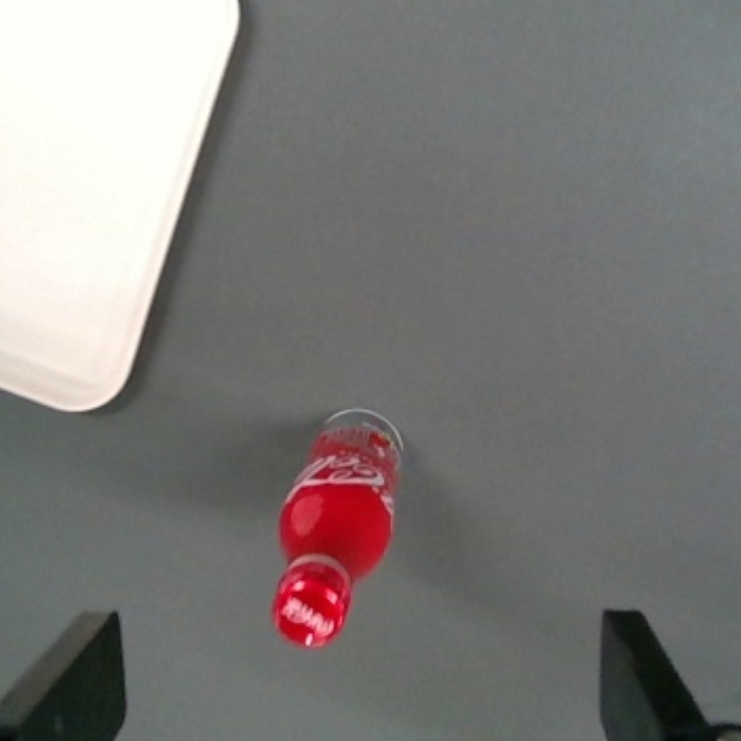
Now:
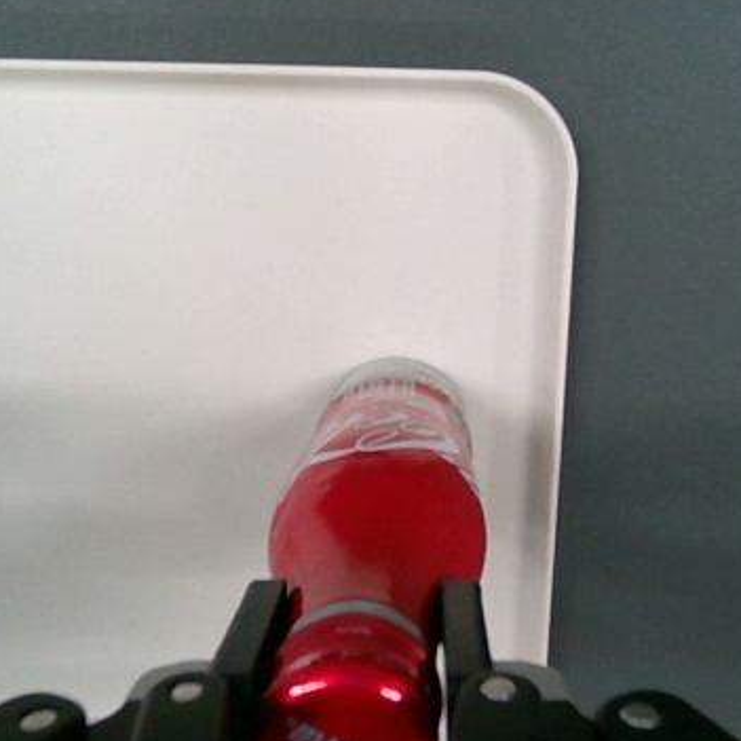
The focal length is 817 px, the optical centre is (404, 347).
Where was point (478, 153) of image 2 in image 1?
[186, 6]
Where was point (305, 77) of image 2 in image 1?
out of view
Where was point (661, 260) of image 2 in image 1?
[285, 117]
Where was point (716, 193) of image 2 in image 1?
[331, 85]
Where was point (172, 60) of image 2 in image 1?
out of view
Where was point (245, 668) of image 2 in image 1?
on the gripper
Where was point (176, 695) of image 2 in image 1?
on the gripper
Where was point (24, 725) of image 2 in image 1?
on the gripper
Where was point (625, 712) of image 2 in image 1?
on the gripper
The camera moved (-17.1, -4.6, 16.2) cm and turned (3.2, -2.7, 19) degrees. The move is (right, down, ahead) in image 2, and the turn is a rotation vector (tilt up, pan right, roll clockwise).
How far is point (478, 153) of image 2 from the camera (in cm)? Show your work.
In image 1: (186, 6)
Lens distortion: small
With the camera's turn undone = (186, 6) rotated by (-3.2, 2.7, -19) degrees = (142, 142)
Disparity in x = 142 − 478 = -336 px
Pixels from centre = 142 − 404 = -262 px
Depth = (focal length × move right − pixels from centre × move ahead) ÷ disparity = (817 × (-17.1) − (-262) × 16.2) ÷ (-336) = (-13970.7 − (-4244.4)) ÷ (-336) = -9726.3 ÷ (-336) = 28.9 cm
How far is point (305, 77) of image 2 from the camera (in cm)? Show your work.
In image 1: out of view, so can't triangulate
Depth ≈ 28.1 cm
